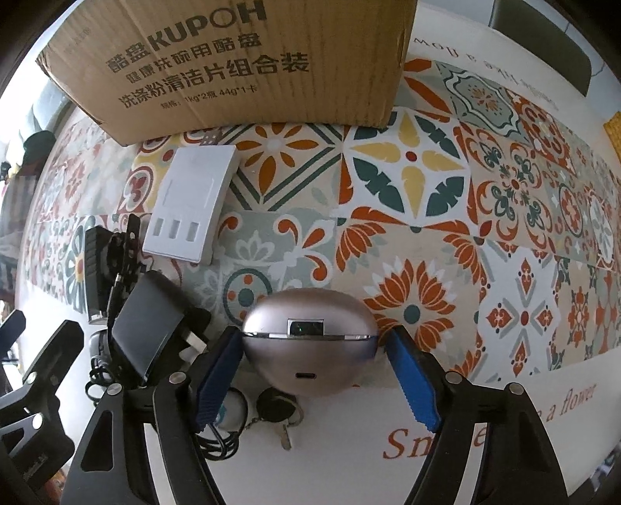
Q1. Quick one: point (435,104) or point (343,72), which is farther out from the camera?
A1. point (435,104)

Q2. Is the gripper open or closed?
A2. The gripper is open, with its blue-padded fingers on either side of a shiny rounded case.

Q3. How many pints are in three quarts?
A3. There are six pints in three quarts.

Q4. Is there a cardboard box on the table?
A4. Yes, a brown cardboard box sits on the table.

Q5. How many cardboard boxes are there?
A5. There is one cardboard box.

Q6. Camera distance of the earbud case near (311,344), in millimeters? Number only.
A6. 93

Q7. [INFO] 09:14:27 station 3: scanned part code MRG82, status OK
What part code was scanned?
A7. MRG82

